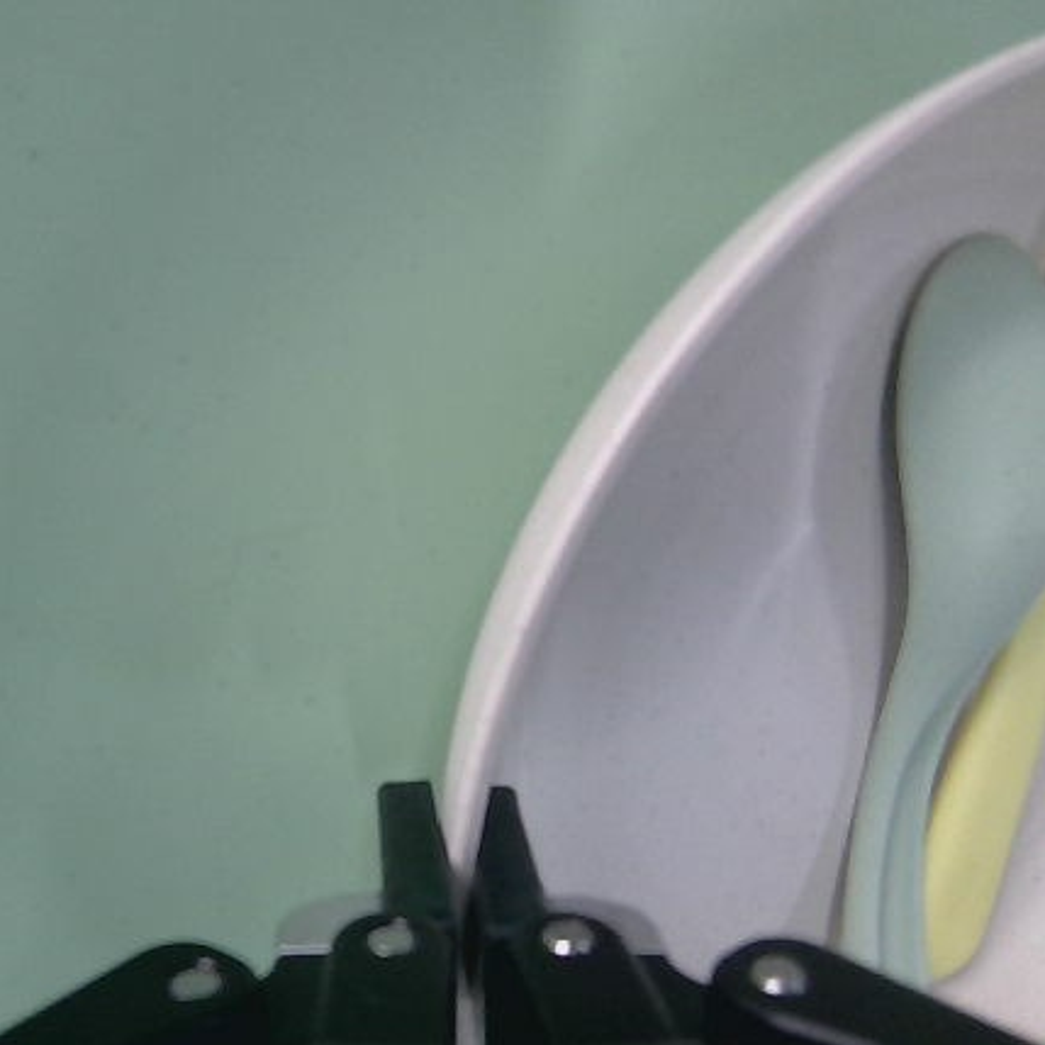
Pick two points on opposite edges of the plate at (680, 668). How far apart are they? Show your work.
Physical span: about 13.1 cm
Edges: (610, 898), (916, 97)
Apparent span = sqrt((916 - 610)^2 + (898 - 97)^2) = 857 px
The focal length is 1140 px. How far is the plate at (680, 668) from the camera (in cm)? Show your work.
Depth = focal length * physical span / apparent span = 1140 * 13.1 / 857 = 17.4 cm
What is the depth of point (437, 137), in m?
0.15
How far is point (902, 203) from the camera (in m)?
0.17
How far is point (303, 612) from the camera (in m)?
0.16
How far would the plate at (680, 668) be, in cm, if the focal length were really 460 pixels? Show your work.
Depth = focal length * physical span / apparent span = 460 * 13.1 / 857 = 7.0 cm
